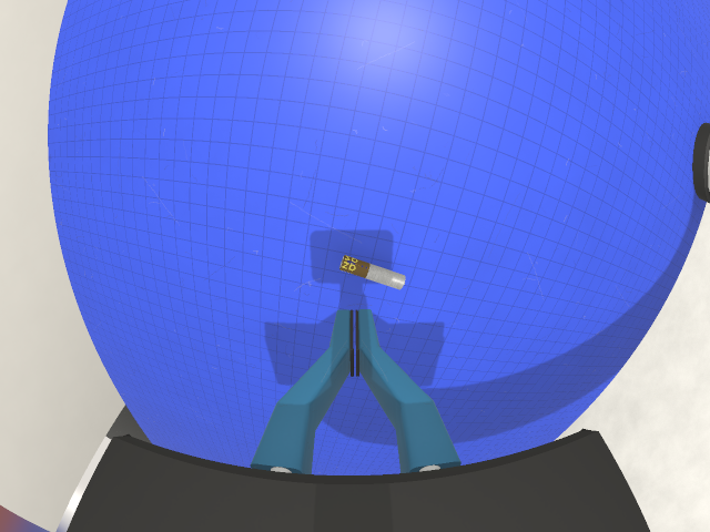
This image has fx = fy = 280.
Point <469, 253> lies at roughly 7.3 in from the camera.
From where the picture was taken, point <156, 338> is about 9.6 in away.
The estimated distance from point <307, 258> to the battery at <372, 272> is 1.8 in.
